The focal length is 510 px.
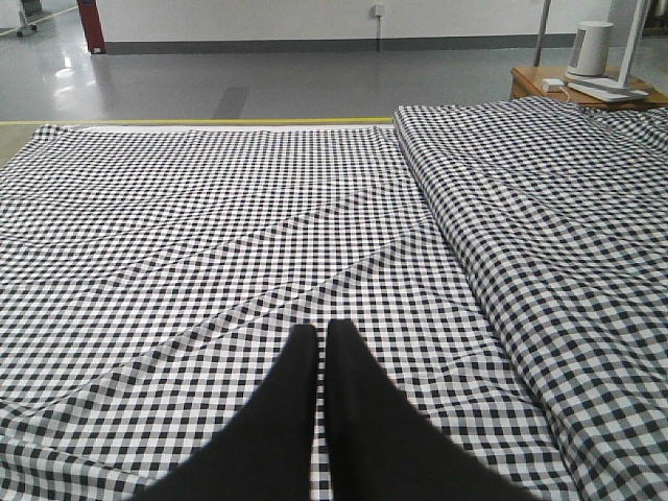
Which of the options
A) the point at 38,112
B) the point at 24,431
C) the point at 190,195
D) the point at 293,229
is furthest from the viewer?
the point at 38,112

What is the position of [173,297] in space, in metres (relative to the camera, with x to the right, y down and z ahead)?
(-0.228, 0.104, 0.792)

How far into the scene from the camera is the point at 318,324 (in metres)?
0.734

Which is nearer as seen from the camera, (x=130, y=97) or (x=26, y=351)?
(x=26, y=351)

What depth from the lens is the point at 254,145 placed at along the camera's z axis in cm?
129.0

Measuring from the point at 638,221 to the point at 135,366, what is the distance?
0.797 meters

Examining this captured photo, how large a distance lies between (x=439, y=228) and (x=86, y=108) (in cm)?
327.9

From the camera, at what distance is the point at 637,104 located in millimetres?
1696

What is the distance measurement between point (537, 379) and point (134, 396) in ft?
1.538

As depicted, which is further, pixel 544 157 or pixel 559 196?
pixel 544 157

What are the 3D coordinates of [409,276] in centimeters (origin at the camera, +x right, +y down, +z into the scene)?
(14.0, 7.3, 82.5)

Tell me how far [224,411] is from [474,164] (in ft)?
2.173

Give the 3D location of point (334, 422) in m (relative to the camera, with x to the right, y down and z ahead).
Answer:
(0.002, 0.035, 0.095)

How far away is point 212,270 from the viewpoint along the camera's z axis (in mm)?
845

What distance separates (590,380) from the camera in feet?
1.862

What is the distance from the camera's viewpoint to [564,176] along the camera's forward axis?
1021 mm

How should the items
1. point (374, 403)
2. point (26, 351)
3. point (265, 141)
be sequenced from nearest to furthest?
point (374, 403), point (26, 351), point (265, 141)

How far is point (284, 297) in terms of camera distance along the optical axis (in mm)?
779

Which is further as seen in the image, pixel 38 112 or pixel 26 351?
pixel 38 112

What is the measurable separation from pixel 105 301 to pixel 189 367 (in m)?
0.210

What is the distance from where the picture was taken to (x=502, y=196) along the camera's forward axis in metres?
0.881

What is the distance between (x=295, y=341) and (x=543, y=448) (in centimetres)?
51.3

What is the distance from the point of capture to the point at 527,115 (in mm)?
1322
